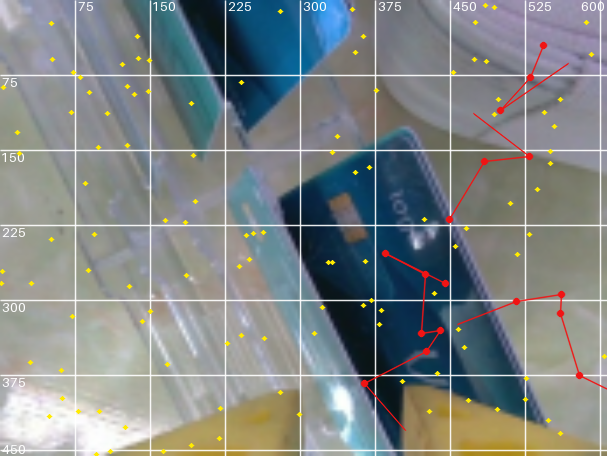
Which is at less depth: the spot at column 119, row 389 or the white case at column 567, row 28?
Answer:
the white case at column 567, row 28
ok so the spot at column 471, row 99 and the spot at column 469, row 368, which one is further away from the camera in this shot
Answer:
the spot at column 471, row 99
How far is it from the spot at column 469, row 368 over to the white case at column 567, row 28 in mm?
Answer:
approximately 79 millimeters
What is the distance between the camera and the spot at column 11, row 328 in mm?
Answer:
approximately 212 millimeters
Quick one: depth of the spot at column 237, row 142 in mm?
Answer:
approximately 199 millimeters
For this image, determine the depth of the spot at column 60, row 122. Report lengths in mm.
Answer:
approximately 205 millimeters
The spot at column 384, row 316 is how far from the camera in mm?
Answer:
approximately 111 millimeters
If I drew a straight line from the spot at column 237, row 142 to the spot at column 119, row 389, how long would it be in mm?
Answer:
approximately 114 millimeters
